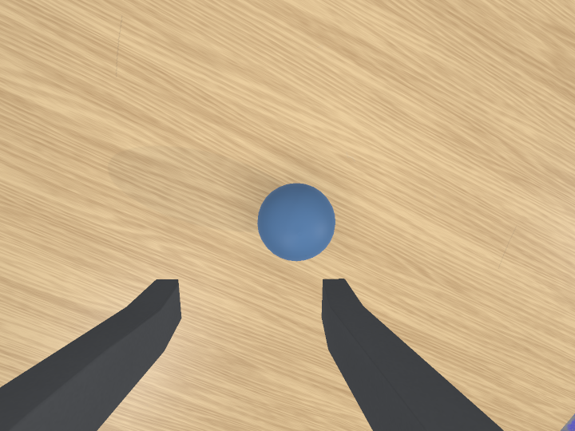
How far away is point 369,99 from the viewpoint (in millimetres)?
258

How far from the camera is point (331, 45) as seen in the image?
0.811 feet

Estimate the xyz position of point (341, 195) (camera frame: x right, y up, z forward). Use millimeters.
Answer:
(43, 16, 277)

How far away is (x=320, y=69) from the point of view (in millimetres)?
251

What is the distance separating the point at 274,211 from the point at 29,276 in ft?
0.71

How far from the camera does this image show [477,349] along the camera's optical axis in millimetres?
324

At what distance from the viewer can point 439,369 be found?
1.076ft

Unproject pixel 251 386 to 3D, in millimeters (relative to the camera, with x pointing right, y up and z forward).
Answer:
(-33, -160, 322)

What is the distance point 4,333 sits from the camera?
0.29 meters

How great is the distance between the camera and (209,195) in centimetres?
27.1

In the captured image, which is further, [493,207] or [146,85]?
[493,207]

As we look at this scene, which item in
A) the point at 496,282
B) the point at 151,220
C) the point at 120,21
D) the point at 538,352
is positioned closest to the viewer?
the point at 120,21

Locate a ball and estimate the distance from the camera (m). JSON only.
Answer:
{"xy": [296, 222], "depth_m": 0.223}

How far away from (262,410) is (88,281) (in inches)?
7.83

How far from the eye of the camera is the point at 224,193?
0.891 feet

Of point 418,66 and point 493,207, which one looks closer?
point 418,66

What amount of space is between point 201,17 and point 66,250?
8.17 inches

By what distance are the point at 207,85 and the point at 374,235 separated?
176 mm
